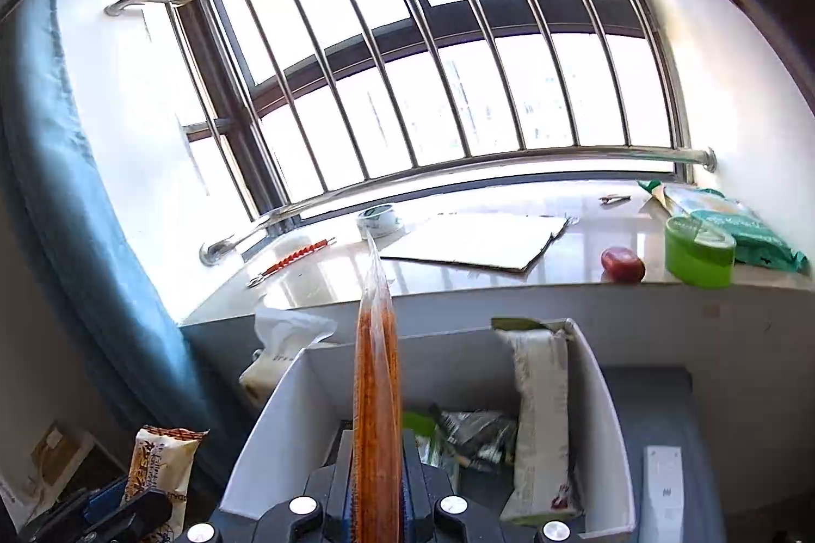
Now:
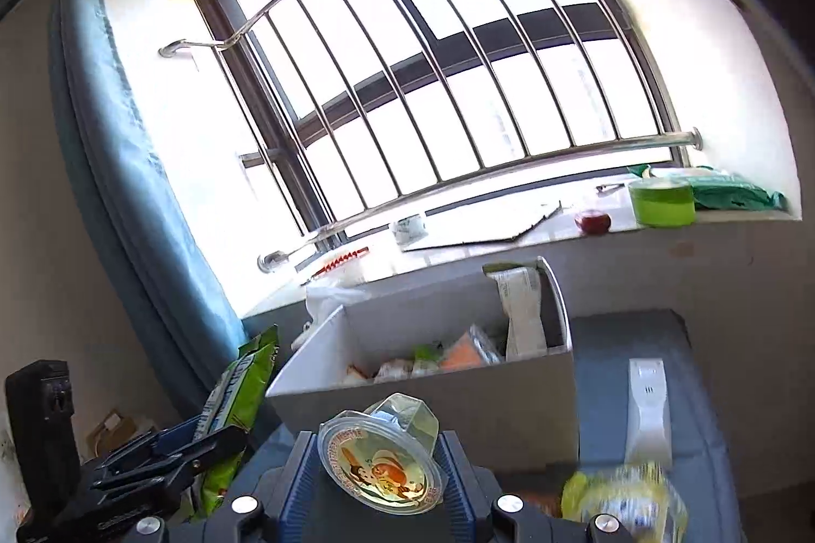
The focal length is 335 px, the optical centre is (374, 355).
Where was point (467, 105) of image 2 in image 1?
[458, 83]
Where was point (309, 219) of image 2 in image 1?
[260, 199]
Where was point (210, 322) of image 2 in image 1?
[145, 341]
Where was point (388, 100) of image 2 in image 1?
[363, 68]
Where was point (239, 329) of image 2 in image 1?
[177, 342]
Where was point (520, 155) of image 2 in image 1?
[514, 147]
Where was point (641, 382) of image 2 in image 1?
[659, 482]
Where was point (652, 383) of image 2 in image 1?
[670, 483]
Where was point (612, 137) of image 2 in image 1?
[621, 142]
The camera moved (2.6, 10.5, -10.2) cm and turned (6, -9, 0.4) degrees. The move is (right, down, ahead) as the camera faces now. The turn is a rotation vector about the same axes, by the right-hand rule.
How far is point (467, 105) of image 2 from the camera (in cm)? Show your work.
Same point in image 1: (458, 83)
Lens distortion: too large to triangulate
Estimated depth ~ 65.5 cm
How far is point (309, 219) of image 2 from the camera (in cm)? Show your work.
Same point in image 1: (260, 199)
Lens distortion: too large to triangulate
Estimated depth ~ 106.3 cm
